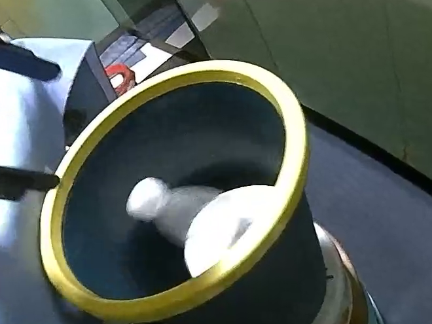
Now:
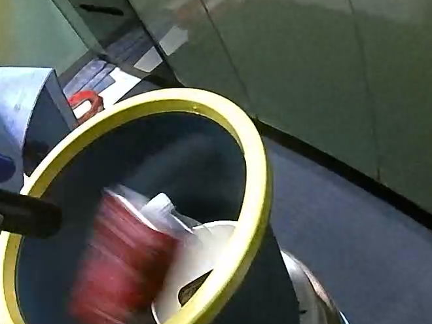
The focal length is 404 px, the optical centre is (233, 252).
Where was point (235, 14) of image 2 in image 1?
out of view
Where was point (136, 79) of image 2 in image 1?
[167, 54]
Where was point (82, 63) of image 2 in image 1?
[113, 38]
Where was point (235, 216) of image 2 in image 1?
[272, 181]
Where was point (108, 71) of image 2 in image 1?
[139, 46]
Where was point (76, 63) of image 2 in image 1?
[106, 38]
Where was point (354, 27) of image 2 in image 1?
[384, 10]
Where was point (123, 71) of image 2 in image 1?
[154, 46]
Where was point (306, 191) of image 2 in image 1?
[334, 168]
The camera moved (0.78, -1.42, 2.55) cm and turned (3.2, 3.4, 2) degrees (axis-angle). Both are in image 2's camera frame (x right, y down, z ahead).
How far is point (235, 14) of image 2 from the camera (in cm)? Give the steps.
Match in image 1: out of view, so can't triangulate
Depth ≈ 74.3 cm
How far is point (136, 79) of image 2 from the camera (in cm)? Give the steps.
Match in image 1: (167, 54)
Lens distortion: too large to triangulate
Depth ≈ 164.5 cm
